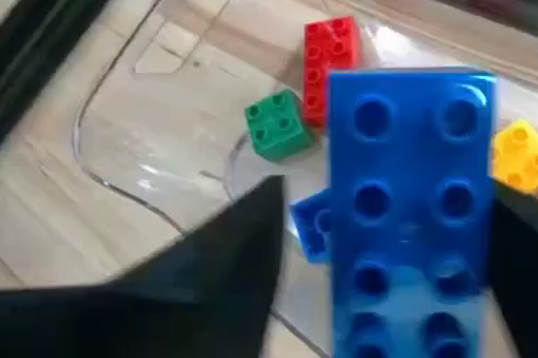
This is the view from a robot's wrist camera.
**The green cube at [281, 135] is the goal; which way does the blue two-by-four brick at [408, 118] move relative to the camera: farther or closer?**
Farther

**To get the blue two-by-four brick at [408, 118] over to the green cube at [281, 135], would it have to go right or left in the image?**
Left

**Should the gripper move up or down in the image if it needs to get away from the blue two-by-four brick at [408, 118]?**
Down

